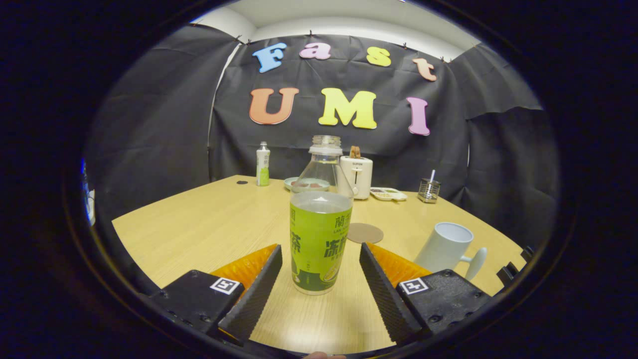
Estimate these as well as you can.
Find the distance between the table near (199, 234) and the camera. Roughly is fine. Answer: 10 inches
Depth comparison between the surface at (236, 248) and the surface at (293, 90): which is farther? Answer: the surface at (293, 90)
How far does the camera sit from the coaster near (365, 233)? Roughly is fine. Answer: 13 inches
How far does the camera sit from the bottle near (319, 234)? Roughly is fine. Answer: 5 inches
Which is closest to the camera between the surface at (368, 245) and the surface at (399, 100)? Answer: the surface at (368, 245)
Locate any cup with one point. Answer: (445, 248)
